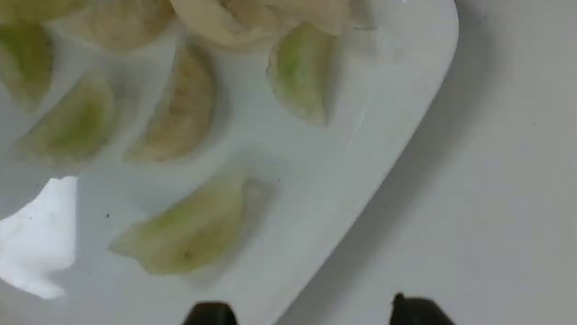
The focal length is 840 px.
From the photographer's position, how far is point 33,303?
359 mm

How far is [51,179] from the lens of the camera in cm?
36.9

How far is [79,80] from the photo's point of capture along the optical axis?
364 mm

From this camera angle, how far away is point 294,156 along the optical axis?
360 millimetres

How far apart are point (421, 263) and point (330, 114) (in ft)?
0.241

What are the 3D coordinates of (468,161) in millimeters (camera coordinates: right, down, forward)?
(76, -1, 358)

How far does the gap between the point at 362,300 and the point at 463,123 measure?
3.44 inches

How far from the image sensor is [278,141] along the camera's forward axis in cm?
36.2

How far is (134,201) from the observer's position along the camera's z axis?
36.3cm

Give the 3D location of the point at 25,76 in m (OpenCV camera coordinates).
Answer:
(-0.117, -0.038, 0.373)

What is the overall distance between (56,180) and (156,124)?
5.5 centimetres

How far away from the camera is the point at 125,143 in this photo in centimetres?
36.9

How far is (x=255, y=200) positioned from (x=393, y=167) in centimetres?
6.1

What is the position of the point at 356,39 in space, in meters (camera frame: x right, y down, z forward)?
(0.030, -0.053, 0.364)

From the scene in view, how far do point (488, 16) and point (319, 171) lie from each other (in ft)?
0.335

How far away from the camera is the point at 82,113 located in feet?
1.185

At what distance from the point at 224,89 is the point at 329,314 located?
107 mm

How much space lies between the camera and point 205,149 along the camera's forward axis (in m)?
0.365
